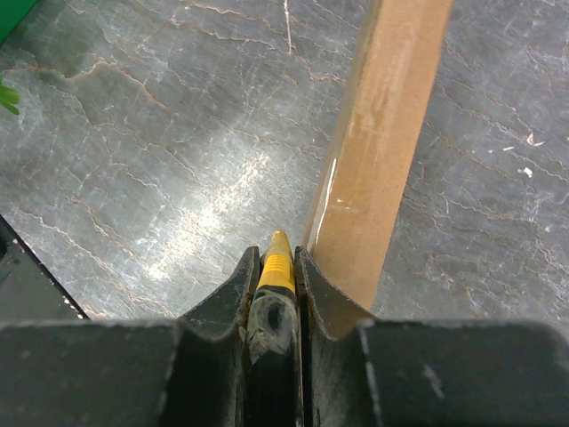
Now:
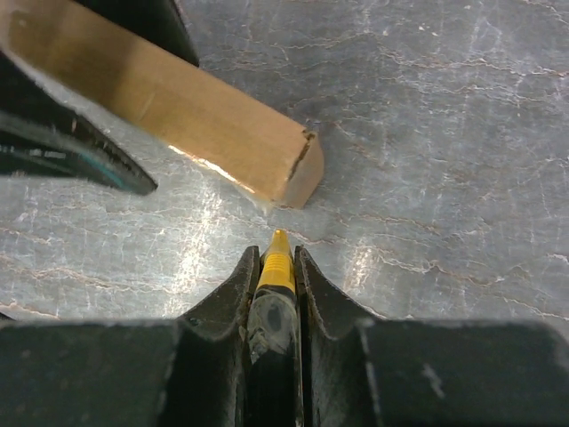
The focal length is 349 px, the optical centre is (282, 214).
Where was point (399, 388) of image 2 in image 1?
on the gripper
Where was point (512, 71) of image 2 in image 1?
out of view
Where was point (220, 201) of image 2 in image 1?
hidden
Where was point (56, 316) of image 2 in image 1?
hidden
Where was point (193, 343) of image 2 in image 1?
on the gripper
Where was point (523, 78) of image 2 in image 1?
out of view
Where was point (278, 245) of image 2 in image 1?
moved
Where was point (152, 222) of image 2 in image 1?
hidden
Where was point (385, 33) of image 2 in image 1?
[547, 229]
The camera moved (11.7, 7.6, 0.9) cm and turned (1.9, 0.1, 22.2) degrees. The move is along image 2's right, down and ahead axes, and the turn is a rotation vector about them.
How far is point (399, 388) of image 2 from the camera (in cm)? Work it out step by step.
In image 1: it moves with the camera, so can't triangulate
Depth ≈ 3.0 cm
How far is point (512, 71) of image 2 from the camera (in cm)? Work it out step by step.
In image 1: out of view, so can't triangulate
Depth ≈ 24.3 cm
